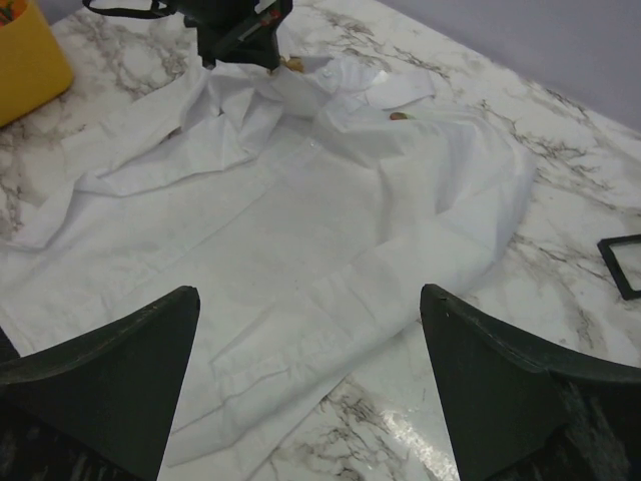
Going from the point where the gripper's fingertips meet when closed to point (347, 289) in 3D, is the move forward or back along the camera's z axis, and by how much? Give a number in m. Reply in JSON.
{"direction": "forward", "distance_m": 0.256}

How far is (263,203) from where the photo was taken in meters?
0.48

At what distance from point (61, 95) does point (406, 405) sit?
2.089 feet

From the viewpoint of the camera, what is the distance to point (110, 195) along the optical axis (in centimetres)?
48.7

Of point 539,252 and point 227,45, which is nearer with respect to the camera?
point 227,45

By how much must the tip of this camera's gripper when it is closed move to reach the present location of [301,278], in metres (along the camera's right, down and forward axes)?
(-0.017, 0.019, 0.282)

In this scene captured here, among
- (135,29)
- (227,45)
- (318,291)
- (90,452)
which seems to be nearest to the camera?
(90,452)

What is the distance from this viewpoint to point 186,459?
0.35m

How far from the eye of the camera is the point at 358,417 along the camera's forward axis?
369 mm

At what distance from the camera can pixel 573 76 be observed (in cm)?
52.8

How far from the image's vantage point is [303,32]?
0.63m

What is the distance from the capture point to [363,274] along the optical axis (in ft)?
1.33

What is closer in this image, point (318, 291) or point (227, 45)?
point (227, 45)

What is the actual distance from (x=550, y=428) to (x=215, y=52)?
370 mm

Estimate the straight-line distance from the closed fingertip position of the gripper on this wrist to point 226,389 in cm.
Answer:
26.9

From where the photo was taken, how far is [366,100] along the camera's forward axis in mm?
552

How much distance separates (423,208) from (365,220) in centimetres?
7.0

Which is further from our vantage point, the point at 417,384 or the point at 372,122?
the point at 372,122

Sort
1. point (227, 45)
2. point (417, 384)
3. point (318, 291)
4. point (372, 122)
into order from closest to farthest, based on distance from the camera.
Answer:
1. point (227, 45)
2. point (417, 384)
3. point (318, 291)
4. point (372, 122)

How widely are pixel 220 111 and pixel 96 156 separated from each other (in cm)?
17.5

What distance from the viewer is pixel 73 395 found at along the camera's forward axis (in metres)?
0.07

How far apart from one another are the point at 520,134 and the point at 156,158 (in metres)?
0.48

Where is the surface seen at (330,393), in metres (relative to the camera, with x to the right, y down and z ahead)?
(0.007, 0.145, 0.379)

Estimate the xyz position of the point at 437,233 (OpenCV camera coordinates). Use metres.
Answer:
(0.119, -0.009, 0.409)

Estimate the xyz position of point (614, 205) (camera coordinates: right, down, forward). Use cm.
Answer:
(34.6, -4.4, 46.2)

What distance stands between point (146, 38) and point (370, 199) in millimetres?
472

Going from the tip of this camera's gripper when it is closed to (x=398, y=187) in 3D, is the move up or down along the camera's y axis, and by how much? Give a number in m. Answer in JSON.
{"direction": "up", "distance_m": 0.083}
